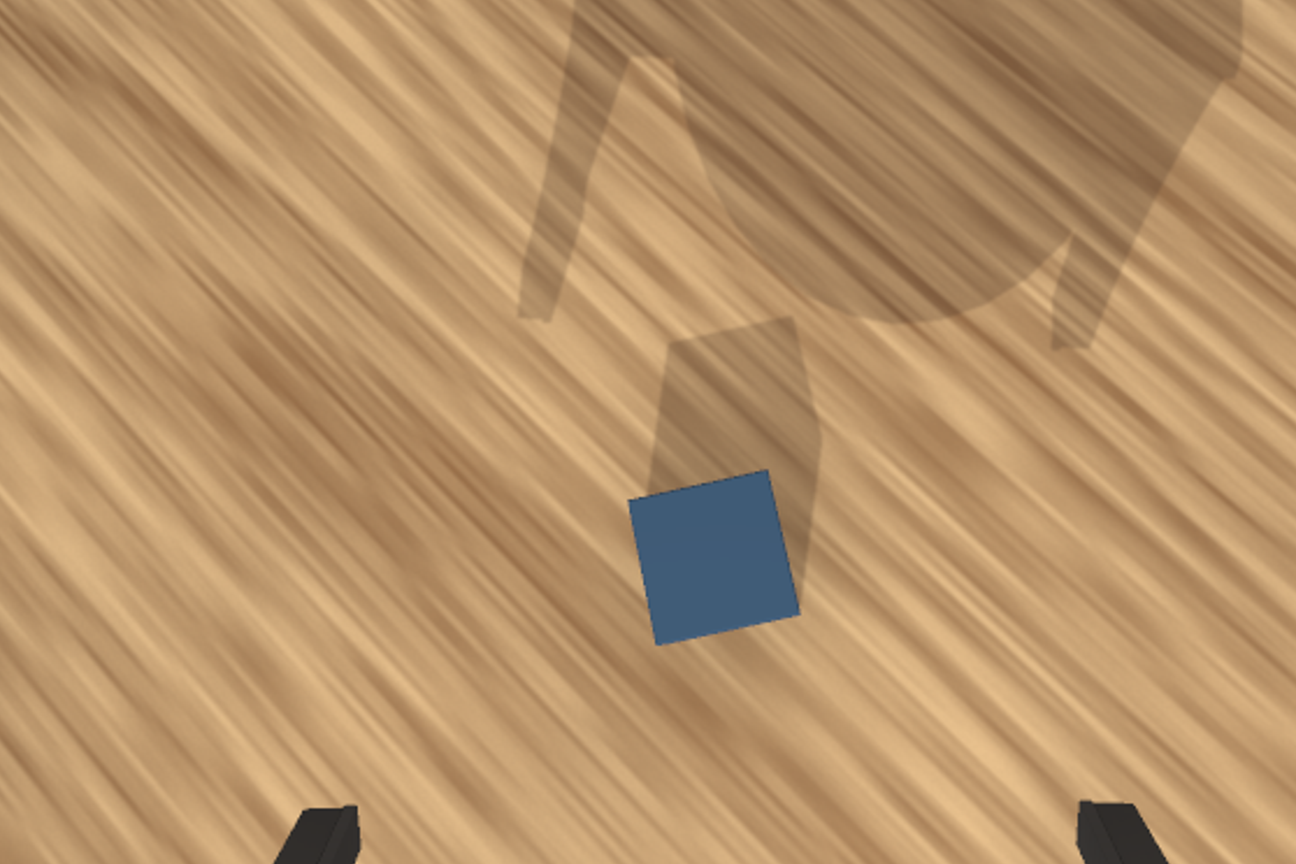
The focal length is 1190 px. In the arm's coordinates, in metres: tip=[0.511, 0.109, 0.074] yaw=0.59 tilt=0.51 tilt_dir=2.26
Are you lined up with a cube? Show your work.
Cube: at (714, 558)
Spot straight below the gripper: (736, 768)
Offset right in the image ≈ -0.002 m
Offset up in the image ≈ 0.034 m
Image right, in the arm's axes = (cos(yaw), sin(yaw)) = (cos(0.59), sin(0.59)) = (0.831, 0.556)
Image up, in the arm's axes = (-sin(yaw), cos(yaw)) = (-0.556, 0.831)
Move = offset right * image right + offset up * image up = -0.002 * (0.831, 0.556) + 0.034 * (-0.556, 0.831) = (-0.021, 0.027) m
New position = tip + move = (0.511, 0.109) + (-0.021, 0.027) = (0.490, 0.136) m
Length of the move = sqrt((-0.021)^2 + 0.027^2) = 0.034 m
Lined up (within 0.02 m)? 0.034 >= 0.02, so no
